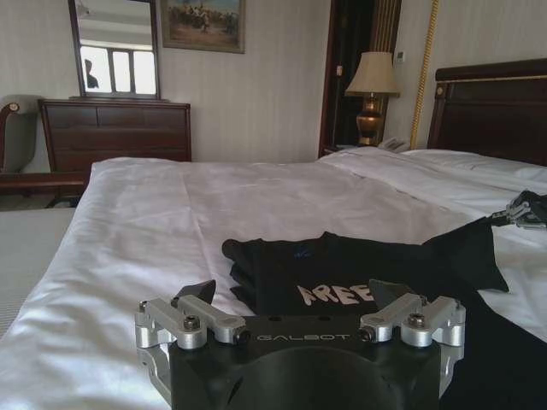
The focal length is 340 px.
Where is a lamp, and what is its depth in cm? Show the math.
Pixel: (374, 79)
Edges: (357, 125), (388, 53)
Size in pixels = √((388 − 357)² + (125 − 53)²) = 78 px
Physical size ≈ 57.8 cm
Distance from the camera = focal length × physical size ÷ size in pixels = 340 × 57.8 ÷ 78 = 251.9 cm
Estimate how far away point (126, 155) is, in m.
2.933
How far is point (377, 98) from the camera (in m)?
2.722
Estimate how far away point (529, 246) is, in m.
0.858
